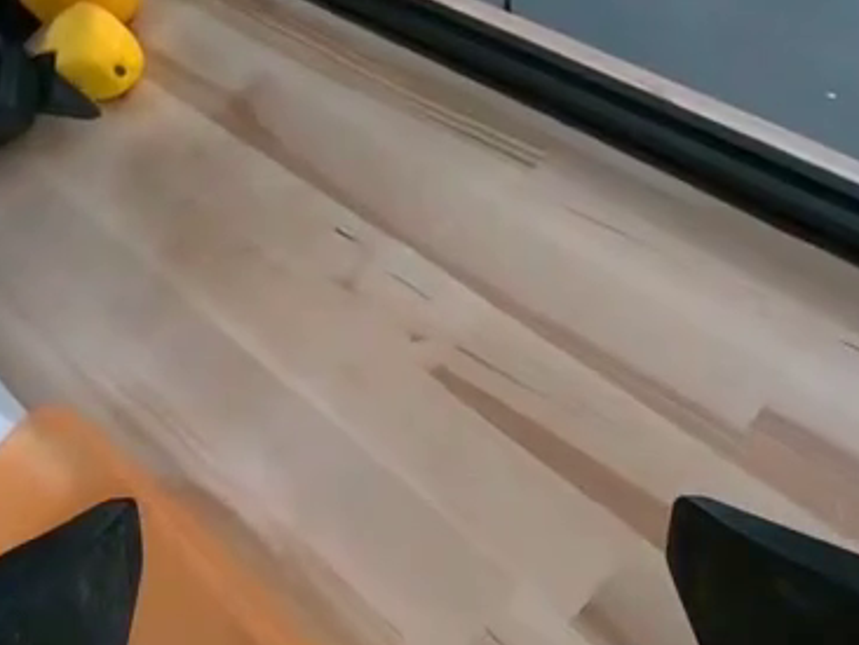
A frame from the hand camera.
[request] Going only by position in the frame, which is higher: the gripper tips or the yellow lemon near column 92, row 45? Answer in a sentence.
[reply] The yellow lemon near column 92, row 45 is higher in the frame.
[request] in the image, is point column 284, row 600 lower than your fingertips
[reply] Yes.
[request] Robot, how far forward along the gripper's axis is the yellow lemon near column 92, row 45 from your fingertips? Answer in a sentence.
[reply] Measured along the approach axis, the fingertips are short of the yellow lemon near column 92, row 45 by 39.5 cm.
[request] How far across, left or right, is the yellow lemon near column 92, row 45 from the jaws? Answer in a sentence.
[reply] To line the gripper up with the yellow lemon near column 92, row 45, it needs to move 16.6 cm left.
